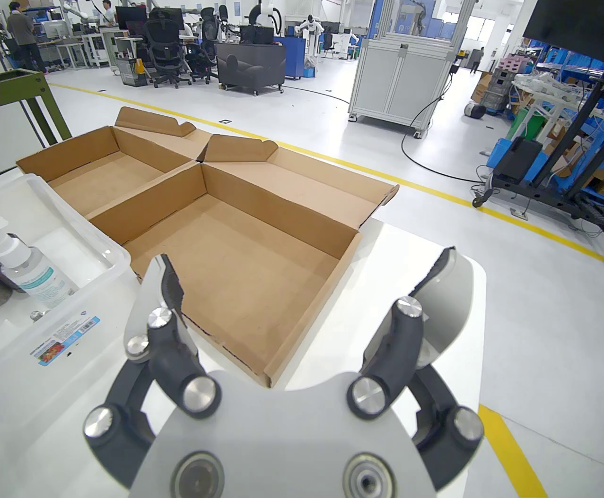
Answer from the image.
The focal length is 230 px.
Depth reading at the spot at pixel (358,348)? Roughly 0.28 meters from the viewpoint.
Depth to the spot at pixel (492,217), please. Close to 1.61 meters.
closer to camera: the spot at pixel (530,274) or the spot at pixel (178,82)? The spot at pixel (530,274) is closer to the camera.
